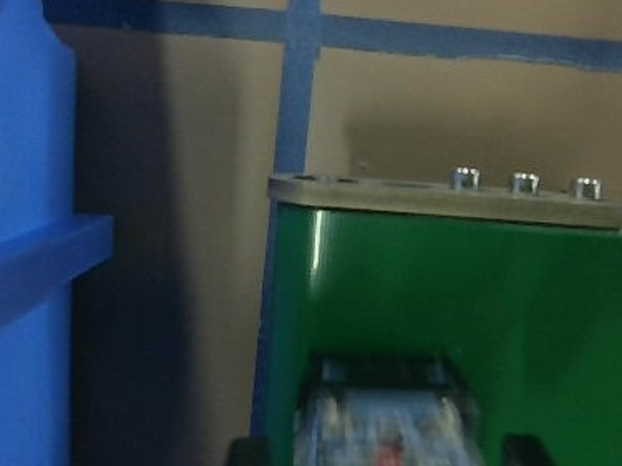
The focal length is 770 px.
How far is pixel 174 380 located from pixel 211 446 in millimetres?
25

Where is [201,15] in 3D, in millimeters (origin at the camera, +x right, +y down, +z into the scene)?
(-34, -67, 237)

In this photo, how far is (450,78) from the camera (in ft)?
0.776

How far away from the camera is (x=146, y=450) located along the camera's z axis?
0.259 meters

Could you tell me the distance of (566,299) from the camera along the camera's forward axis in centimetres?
17.2

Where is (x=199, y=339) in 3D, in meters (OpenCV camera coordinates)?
(-0.036, 0.034, 0.252)

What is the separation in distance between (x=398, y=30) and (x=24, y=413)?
0.153 meters

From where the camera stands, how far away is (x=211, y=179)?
0.801 feet

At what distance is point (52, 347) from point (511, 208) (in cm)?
13.7

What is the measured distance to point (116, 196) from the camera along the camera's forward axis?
24.6 cm

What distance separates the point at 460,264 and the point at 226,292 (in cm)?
9.9

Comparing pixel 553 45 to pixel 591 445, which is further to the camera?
pixel 553 45

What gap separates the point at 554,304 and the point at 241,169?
0.362ft

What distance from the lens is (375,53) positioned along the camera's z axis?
9.30 inches

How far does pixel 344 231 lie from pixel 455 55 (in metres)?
0.091

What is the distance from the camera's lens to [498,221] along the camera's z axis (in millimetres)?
172

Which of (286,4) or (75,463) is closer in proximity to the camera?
(286,4)

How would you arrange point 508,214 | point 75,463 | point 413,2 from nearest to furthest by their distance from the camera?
point 508,214 → point 413,2 → point 75,463

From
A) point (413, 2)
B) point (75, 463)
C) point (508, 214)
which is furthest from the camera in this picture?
point (75, 463)

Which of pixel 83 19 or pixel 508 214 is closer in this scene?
pixel 508 214

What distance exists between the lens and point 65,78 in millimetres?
225

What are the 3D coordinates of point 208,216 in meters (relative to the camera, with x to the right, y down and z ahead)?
(-0.033, -0.005, 0.246)

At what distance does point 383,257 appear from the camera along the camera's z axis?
0.567 feet
